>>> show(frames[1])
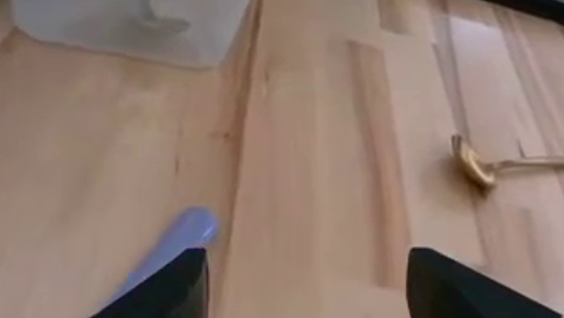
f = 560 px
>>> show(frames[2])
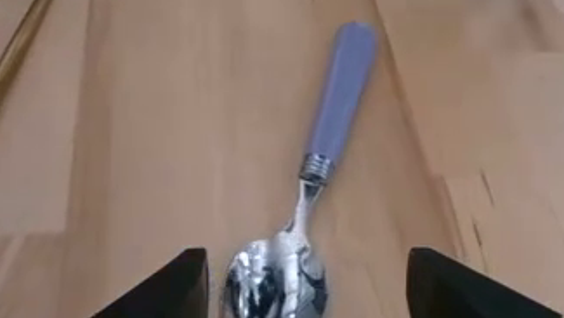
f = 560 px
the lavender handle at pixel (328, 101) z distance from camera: 23 cm
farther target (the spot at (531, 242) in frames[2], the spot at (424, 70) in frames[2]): The spot at (424, 70) in frames[2]
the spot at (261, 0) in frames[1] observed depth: 40 cm
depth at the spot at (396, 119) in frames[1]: 36 cm
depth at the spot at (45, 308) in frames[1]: 21 cm
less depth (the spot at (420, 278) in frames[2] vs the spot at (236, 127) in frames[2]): The spot at (420, 278) in frames[2]
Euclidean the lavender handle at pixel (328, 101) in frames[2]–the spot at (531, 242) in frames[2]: 9 cm
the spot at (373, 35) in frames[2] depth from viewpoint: 26 cm
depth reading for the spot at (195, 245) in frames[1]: 24 cm
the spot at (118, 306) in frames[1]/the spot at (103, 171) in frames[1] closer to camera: The spot at (118, 306) in frames[1]
